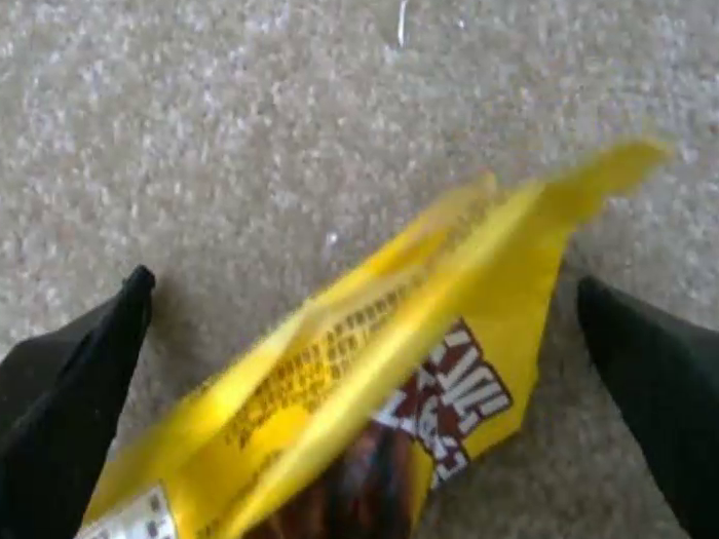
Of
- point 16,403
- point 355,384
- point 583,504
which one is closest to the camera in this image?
point 16,403

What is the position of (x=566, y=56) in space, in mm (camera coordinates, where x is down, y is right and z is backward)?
(-44, 57, -144)

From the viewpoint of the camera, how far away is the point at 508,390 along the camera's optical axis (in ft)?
0.384

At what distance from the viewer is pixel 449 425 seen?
118 mm

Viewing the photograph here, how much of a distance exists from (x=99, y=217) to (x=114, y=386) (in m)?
0.056

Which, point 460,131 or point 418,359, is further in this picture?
point 460,131

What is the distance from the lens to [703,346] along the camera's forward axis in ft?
0.307

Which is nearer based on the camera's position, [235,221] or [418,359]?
[418,359]

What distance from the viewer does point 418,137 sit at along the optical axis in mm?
143

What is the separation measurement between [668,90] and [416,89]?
6.8cm

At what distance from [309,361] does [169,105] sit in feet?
0.253

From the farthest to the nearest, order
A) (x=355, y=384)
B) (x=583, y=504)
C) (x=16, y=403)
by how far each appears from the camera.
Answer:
(x=583, y=504)
(x=355, y=384)
(x=16, y=403)

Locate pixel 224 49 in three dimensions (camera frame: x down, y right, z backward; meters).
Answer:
(-0.048, -0.040, -0.148)

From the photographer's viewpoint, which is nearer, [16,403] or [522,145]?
[16,403]

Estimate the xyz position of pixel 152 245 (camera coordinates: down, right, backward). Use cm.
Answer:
(-0.5, -6.1, -14.4)

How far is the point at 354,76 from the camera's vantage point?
146 millimetres

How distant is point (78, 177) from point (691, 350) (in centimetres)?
15.7

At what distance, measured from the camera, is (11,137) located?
0.148 meters

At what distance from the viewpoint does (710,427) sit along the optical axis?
8.6 cm

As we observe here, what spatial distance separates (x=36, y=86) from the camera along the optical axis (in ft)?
0.489

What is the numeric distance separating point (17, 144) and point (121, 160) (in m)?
0.034

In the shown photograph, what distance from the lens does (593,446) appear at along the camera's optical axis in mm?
135

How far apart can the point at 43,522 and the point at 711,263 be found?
0.159m
